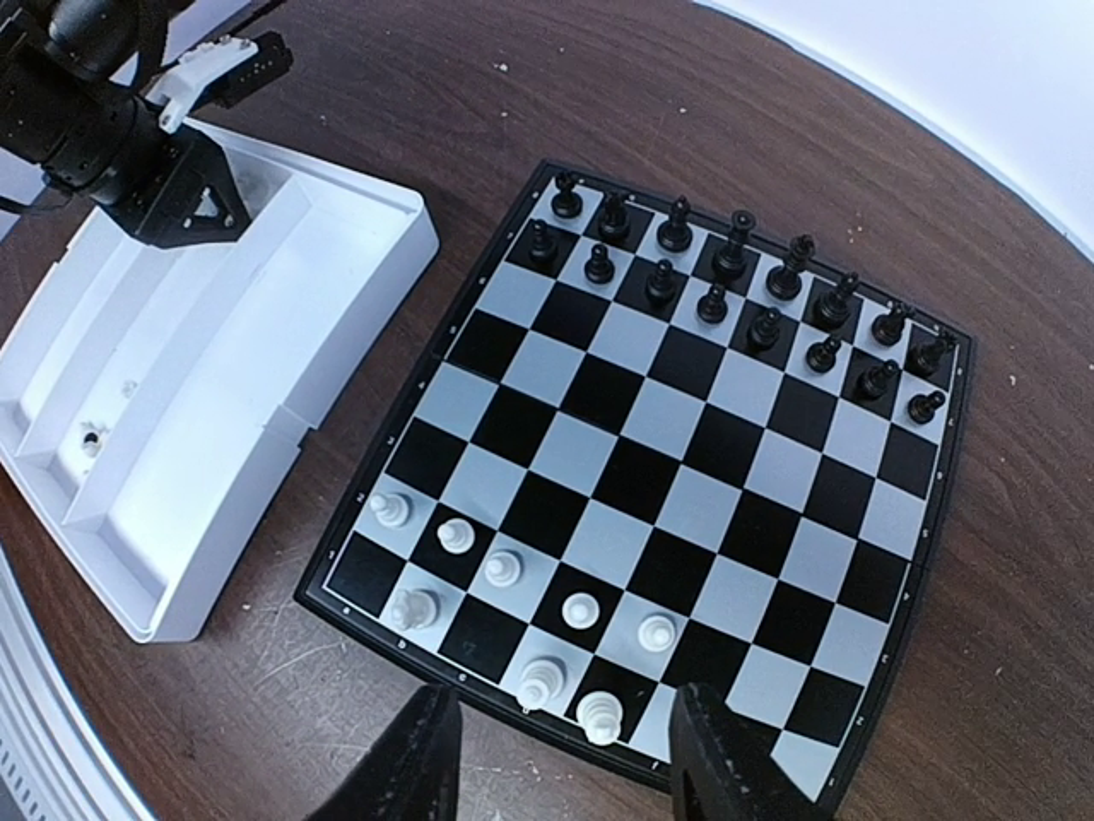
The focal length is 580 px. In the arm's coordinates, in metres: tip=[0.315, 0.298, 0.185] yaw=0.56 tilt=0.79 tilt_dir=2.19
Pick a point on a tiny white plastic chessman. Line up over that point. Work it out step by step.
Tiny white plastic chessman: pixel (599, 710)
Where the gripper would land: (587, 661)
Error right in the picture ≈ 0.004 m
Error up in the picture ≈ -0.022 m
Picture right, in the arm's axes = (cos(yaw), sin(yaw)) = (cos(0.56), sin(0.56)) = (0.847, 0.531)
Picture up, in the arm's axes = (-sin(yaw), cos(yaw)) = (-0.531, 0.847)
Move = error right × picture right + error up × picture up = 0.004 × (0.847, 0.531) + (-0.022) × (-0.531, 0.847) = (0.015, -0.017) m
New position = tip + move = (0.315, 0.298) + (0.015, -0.017) = (0.330, 0.281) m
Distance to move = √(0.015² + (-0.017)²) = 0.023 m
Already lined up (within 0.02 m)? 0.023 ≥ 0.02, so no
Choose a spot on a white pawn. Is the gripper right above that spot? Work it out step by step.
White pawn: pixel (388, 508)
Where the gripper would land: (587, 661)
Error right in the picture ≈ -0.090 m
Error up in the picture ≈ 0.068 m
Picture right, in the arm's axes = (cos(yaw), sin(yaw)) = (cos(0.56), sin(0.56)) = (0.847, 0.531)
Picture up, in the arm's axes = (-sin(yaw), cos(yaw)) = (-0.531, 0.847)
Move = error right × picture right + error up × picture up = -0.090 × (0.847, 0.531) + 0.068 × (-0.531, 0.847) = (-0.112, 0.010) m
New position = tip + move = (0.315, 0.298) + (-0.112, 0.010) = (0.203, 0.308) m
Distance to move = √((-0.112)² + 0.010²) = 0.112 m
Lined up (within 0.02 m)? 0.112 ≥ 0.02, so no
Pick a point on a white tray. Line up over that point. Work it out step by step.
White tray: pixel (199, 358)
Where the gripper would land: (587, 661)
Error right in the picture ≈ -0.235 m
Error up in the picture ≈ 0.164 m
Picture right, in the arm's axes = (cos(yaw), sin(yaw)) = (cos(0.56), sin(0.56)) = (0.847, 0.531)
Picture up, in the arm's axes = (-sin(yaw), cos(yaw)) = (-0.531, 0.847)
Move = error right × picture right + error up × picture up = -0.235 × (0.847, 0.531) + 0.164 × (-0.531, 0.847) = (-0.286, 0.014) m
New position = tip + move = (0.315, 0.298) + (-0.286, 0.014) = (0.029, 0.312) m
Distance to move = √((-0.286)² + 0.014²) = 0.286 m
Already lined up (within 0.02 m)? 0.286 ≥ 0.02, so no
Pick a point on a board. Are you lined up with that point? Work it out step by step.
Board: pixel (670, 469)
Where the gripper would land: (587, 661)
Error right in the picture ≈ 0.041 m
Error up in the picture ≈ 0.085 m
Picture right, in the arm's axes = (cos(yaw), sin(yaw)) = (cos(0.56), sin(0.56)) = (0.847, 0.531)
Picture up, in the arm's axes = (-sin(yaw), cos(yaw)) = (-0.531, 0.847)
Move = error right × picture right + error up × picture up = 0.041 × (0.847, 0.531) + 0.085 × (-0.531, 0.847) = (-0.010, 0.094) m
New position = tip + move = (0.315, 0.298) + (-0.010, 0.094) = (0.305, 0.392) m
Distance to move = √((-0.010)² + 0.094²) = 0.095 m
Lined up (within 0.02 m)? 0.095 ≥ 0.02, so no
